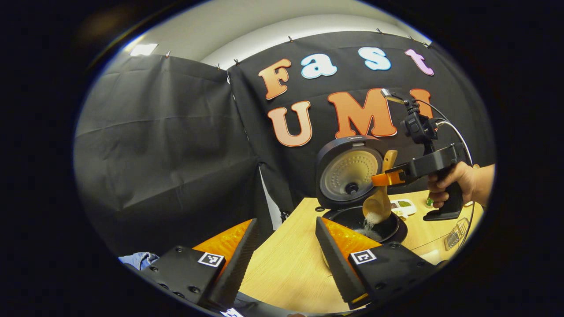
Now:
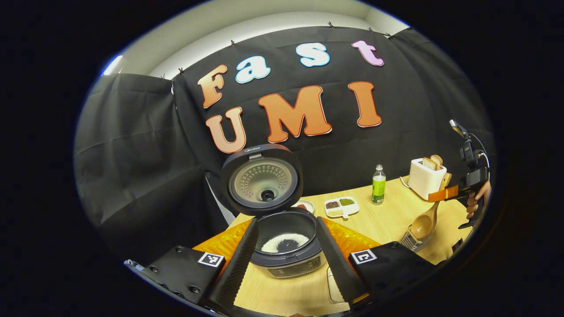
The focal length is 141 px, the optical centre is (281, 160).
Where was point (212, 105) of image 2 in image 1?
[276, 97]
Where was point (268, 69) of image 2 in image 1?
[334, 68]
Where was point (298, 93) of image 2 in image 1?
[367, 94]
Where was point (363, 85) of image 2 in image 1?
[421, 92]
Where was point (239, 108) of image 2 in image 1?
[308, 102]
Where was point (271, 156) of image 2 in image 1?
[370, 147]
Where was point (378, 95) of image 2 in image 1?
[434, 103]
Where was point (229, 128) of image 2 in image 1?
[294, 121]
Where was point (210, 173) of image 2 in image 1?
[265, 165]
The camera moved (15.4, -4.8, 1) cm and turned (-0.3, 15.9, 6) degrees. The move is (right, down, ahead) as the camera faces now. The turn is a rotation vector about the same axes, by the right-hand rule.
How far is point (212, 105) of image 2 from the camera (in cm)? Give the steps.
Match in image 1: (276, 97)
Lens distortion: too large to triangulate
Depth by eye ≈ 83.6 cm
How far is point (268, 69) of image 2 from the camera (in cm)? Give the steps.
Match in image 1: (334, 68)
Lens distortion: too large to triangulate
Depth by eye ≈ 68.5 cm
